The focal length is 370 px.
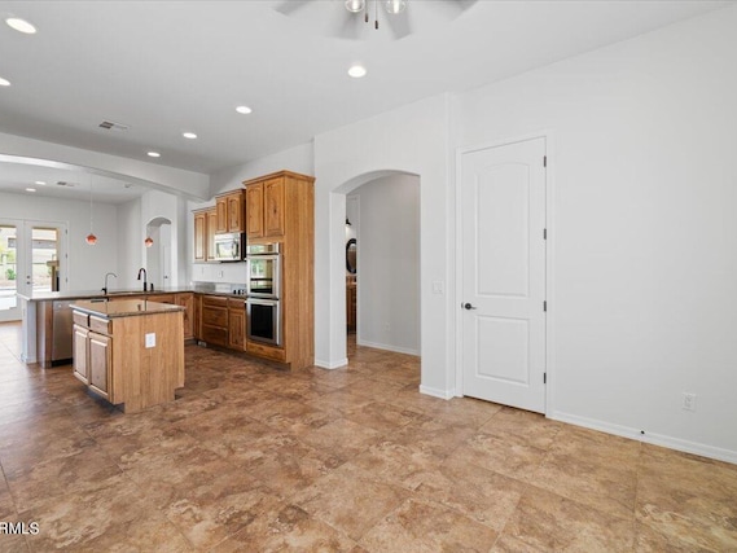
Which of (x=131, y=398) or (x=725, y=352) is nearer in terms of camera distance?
(x=725, y=352)

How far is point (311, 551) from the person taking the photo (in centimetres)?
177

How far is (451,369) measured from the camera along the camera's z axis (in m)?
3.91

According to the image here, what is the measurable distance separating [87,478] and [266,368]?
9.02ft

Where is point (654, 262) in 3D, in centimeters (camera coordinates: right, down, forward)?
(219, -11, 289)

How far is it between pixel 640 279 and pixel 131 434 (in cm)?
427

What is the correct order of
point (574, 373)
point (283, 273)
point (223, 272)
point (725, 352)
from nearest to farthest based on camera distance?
point (725, 352) → point (574, 373) → point (283, 273) → point (223, 272)

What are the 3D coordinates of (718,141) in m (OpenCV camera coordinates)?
(2.46, -0.95, 2.67)

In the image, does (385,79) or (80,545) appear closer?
(80,545)

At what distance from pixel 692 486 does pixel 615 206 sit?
6.54ft

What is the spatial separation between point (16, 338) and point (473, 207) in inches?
342

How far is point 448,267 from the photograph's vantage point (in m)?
3.90

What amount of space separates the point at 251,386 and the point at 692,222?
434 centimetres

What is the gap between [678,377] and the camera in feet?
9.26

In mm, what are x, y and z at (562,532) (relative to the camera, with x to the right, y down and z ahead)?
(994, 1317, 1926)

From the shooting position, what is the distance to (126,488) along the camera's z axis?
2244 millimetres

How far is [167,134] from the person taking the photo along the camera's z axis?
16.3 feet

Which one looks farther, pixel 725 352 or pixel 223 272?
pixel 223 272

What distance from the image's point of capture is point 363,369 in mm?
4917

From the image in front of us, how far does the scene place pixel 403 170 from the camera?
13.7ft

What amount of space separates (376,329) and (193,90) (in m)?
4.27

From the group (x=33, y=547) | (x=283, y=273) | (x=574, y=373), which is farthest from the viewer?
(x=283, y=273)

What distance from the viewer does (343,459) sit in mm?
2629
